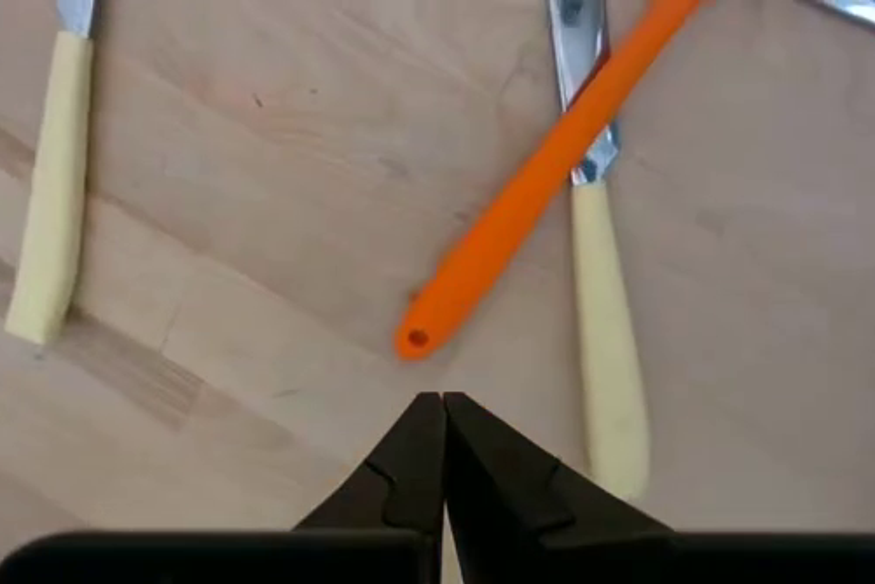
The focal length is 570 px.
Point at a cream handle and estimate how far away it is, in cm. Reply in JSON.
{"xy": [44, 271], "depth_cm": 21.1}
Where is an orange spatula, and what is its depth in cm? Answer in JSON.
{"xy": [472, 268], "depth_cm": 18.9}
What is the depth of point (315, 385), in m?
0.219
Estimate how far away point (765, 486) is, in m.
0.201
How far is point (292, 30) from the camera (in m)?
0.184
